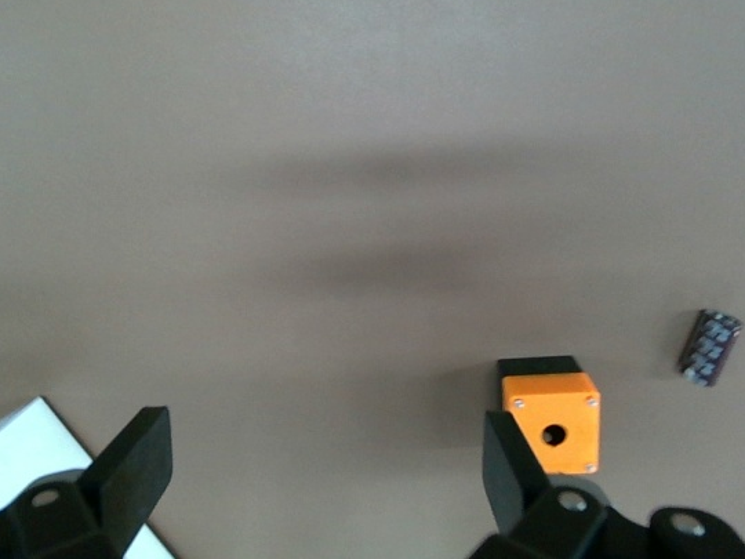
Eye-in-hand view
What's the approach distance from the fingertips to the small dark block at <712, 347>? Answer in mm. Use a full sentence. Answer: Only counting the approach direction, the small dark block at <712, 347> is forward of the fingertip plane by 284mm.
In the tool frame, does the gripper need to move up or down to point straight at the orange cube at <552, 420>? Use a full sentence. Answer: In the gripper frame, the vertical direction toward the orange cube at <552, 420> is down.
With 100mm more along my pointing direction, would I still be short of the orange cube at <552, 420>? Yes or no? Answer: Yes
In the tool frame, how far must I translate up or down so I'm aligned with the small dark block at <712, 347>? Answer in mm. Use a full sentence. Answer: The TCP, moving up or down in the tool frame to center on the small dark block at <712, 347>, needs to go 75mm down.
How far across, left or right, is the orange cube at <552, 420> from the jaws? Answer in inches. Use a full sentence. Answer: The horizontal offset in the image from the tool tip to the orange cube at <552, 420> is 6.6in right.
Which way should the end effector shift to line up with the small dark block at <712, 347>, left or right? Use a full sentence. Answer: To center on the small dark block at <712, 347>, the arm must translate right.
